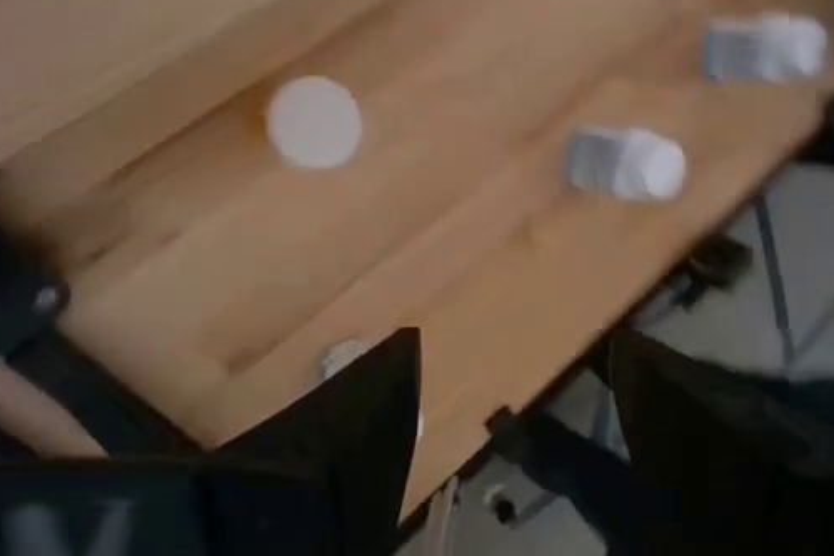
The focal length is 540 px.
**width of the white cap seen at 314,114? Tell me briefly.**
The real width of the white cap seen at 314,114 is roughly 4.5 cm.

